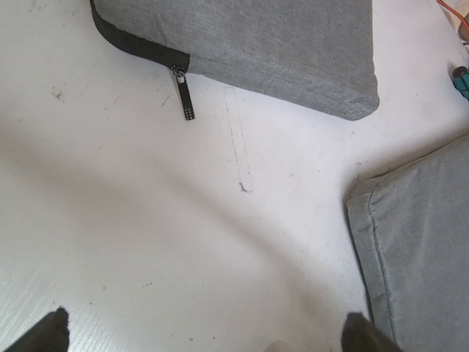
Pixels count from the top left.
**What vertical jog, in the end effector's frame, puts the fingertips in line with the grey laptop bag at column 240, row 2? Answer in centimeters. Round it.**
The gripper's vertical error to the grey laptop bag at column 240, row 2, expressed in its own frame, is 10 cm up.

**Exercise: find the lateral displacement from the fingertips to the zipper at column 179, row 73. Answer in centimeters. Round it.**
The arm's lateral step to align the jaws with the zipper at column 179, row 73 is 2 cm left.

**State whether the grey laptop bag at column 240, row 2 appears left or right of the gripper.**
Measured against the claw, the grey laptop bag at column 240, row 2 lies right.

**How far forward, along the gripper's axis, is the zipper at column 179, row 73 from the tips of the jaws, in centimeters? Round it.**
The axial distance from the jaws to the zipper at column 179, row 73 is 16 cm.

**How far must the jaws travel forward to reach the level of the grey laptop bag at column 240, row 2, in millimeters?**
The forward distance from the fingertips along the approach axis to the grey laptop bag at column 240, row 2 is 182 mm.

